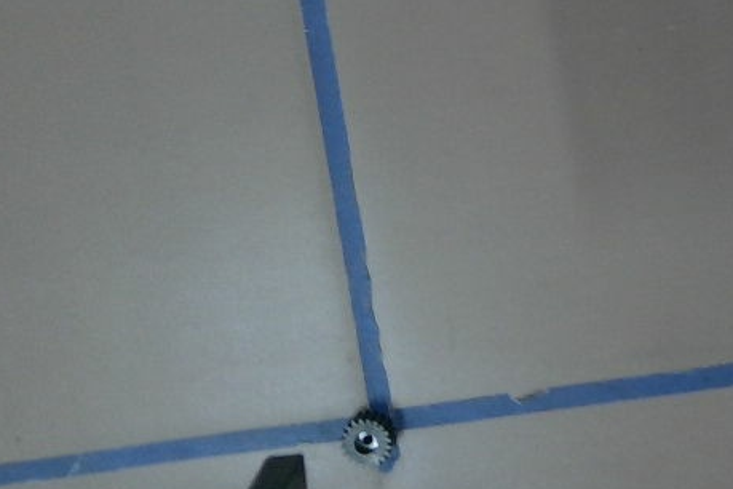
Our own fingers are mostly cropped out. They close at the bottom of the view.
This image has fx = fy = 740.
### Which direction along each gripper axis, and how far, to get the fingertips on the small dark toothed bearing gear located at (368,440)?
left 5.7 cm / down 6.1 cm / forward 15.0 cm

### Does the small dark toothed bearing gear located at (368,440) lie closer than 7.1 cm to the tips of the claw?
no

